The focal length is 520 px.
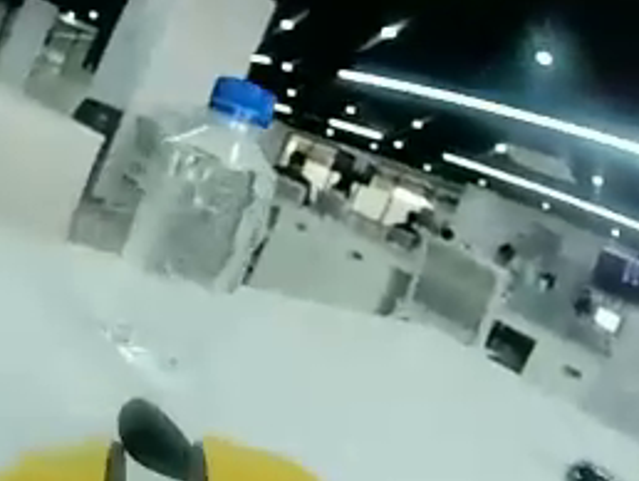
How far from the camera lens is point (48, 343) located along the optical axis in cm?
20.2

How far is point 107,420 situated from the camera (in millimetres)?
174

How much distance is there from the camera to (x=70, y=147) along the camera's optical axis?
1.674 metres

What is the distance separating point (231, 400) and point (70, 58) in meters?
4.997

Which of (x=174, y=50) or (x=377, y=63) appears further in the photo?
(x=377, y=63)

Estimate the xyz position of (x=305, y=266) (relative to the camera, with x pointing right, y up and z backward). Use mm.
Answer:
(-67, -131, -2676)

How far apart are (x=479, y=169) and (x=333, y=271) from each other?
3.453m

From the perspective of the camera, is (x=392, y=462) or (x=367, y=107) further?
(x=367, y=107)

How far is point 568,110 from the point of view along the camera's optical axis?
178.29 inches

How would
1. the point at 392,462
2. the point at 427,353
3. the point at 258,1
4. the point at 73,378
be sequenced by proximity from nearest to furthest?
the point at 73,378
the point at 392,462
the point at 427,353
the point at 258,1

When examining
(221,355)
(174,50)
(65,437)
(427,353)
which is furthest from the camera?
(174,50)

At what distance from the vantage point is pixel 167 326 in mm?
240

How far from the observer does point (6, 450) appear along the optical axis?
0.414 feet

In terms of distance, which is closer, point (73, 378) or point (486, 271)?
point (73, 378)

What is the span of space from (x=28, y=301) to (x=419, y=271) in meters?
2.182

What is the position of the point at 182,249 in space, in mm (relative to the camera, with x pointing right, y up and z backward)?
(-62, -4, -232)

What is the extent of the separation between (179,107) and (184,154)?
431.6cm

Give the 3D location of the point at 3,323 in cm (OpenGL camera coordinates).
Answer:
(-13.4, -3.9, -19.6)

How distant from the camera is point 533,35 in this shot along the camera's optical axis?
382.5cm

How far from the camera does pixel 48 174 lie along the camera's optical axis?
1.647 meters

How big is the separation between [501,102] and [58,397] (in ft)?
16.787

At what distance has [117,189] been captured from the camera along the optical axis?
395.2cm

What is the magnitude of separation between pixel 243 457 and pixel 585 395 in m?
2.068
